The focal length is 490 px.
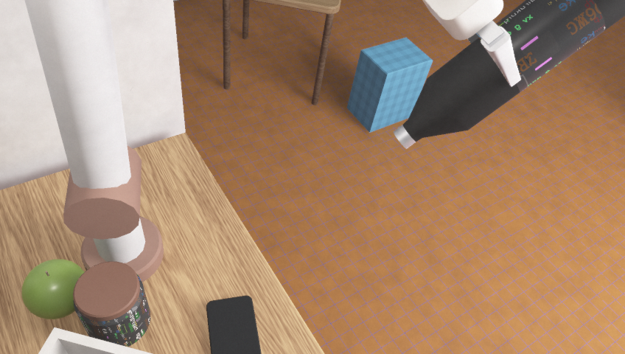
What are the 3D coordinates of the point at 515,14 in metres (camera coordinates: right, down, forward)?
(0.245, -0.196, 0.589)

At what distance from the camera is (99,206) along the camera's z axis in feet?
1.985

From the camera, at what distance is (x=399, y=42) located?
1.927 metres

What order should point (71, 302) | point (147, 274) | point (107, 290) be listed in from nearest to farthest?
1. point (107, 290)
2. point (71, 302)
3. point (147, 274)

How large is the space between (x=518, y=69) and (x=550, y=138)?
5.740ft

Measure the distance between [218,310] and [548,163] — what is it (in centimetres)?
173.5

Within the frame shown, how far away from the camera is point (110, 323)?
62.4 centimetres

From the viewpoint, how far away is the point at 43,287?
0.656 m

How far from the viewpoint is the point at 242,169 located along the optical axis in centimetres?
179.0

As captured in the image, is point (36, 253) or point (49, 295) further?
point (36, 253)

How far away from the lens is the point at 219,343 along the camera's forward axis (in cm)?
70.5

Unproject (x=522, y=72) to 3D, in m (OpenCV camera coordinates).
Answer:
(0.252, -0.125, 0.585)

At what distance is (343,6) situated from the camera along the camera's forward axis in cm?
263.2

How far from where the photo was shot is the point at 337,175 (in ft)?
6.011

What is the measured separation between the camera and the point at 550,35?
0.566 meters

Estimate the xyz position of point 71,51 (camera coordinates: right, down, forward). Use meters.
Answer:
(-0.224, -0.117, 0.454)

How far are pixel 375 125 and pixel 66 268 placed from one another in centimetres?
147.6

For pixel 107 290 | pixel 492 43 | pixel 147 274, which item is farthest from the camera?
pixel 147 274

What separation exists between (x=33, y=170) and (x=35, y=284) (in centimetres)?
30.4

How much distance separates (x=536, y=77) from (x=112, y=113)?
500 mm

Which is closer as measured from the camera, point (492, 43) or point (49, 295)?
point (492, 43)

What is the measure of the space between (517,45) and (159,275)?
1.994ft
